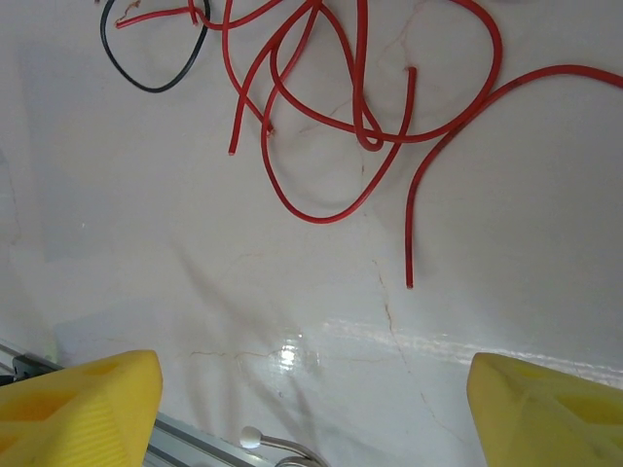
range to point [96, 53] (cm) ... 31.7
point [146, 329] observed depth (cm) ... 32.6
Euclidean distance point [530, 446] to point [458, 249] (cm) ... 11.1
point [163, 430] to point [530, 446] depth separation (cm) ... 26.3
